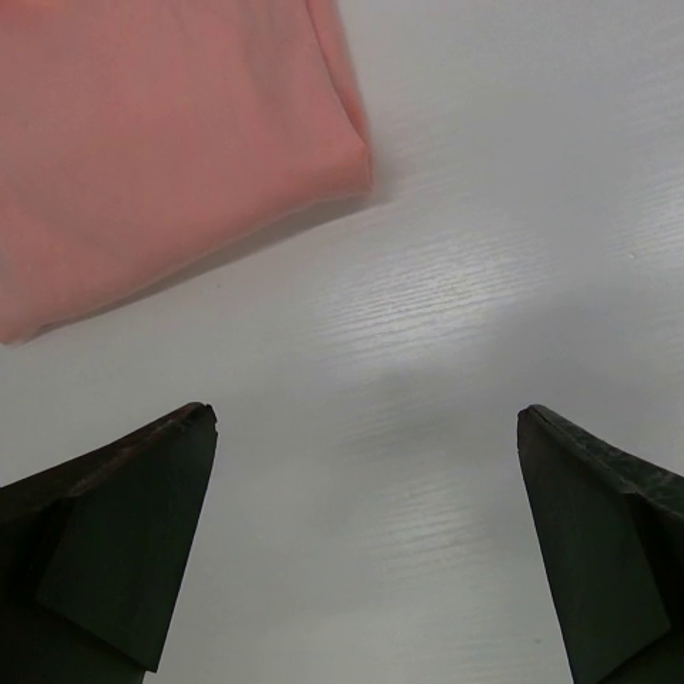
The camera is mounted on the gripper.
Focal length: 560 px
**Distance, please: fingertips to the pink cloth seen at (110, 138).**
17.1 centimetres

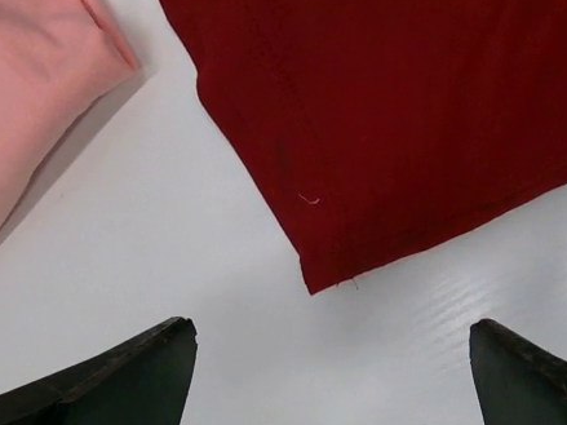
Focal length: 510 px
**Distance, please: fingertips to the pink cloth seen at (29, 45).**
17.7 centimetres

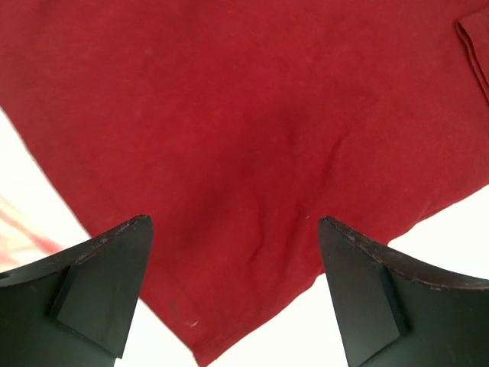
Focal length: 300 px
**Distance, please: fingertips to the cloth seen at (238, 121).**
11.7 centimetres

